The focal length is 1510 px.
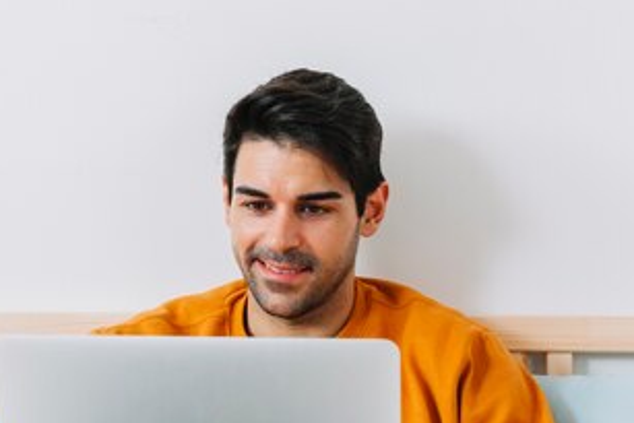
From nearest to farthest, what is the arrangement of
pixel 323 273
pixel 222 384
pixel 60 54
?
pixel 222 384
pixel 323 273
pixel 60 54

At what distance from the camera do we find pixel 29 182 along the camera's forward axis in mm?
2003

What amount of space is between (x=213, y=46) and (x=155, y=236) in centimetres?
26

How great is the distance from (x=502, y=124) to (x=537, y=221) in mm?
133

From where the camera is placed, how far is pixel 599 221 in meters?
1.90

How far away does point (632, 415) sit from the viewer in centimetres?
174

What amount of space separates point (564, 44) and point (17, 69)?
0.72 m

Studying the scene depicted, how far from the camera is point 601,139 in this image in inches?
75.2

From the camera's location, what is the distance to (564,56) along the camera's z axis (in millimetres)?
1922

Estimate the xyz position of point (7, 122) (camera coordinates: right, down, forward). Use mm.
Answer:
(-406, -116, 2012)

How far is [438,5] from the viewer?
1947mm

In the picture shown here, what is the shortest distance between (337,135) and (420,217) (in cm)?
25

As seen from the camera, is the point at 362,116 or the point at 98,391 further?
the point at 362,116

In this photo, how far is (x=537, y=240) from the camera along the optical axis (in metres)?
1.91

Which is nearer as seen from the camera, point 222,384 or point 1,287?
point 222,384

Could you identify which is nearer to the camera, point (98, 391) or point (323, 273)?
point (98, 391)

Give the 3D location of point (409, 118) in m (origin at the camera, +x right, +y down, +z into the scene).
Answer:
(0.12, -0.12, 1.94)

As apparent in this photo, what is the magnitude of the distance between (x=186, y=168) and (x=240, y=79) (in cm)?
14

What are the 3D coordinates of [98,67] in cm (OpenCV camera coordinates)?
(-29, -19, 200)

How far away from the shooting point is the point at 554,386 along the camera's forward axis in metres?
1.78

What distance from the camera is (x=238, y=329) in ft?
5.83

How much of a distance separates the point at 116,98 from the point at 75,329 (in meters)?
0.31

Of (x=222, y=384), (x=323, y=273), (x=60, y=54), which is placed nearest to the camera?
(x=222, y=384)
